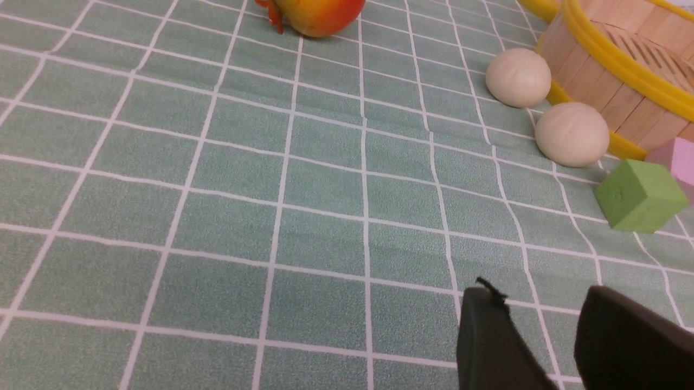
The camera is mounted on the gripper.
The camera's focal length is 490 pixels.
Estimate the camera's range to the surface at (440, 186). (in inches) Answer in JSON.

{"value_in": 12.1}

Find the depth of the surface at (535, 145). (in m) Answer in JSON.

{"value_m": 0.371}

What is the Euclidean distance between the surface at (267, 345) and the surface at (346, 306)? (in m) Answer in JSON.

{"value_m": 0.041}

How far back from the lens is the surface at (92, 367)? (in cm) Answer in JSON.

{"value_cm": 17.8}

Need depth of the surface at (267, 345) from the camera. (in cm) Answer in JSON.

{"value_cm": 20.3}

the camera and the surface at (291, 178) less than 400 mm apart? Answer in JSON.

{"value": true}

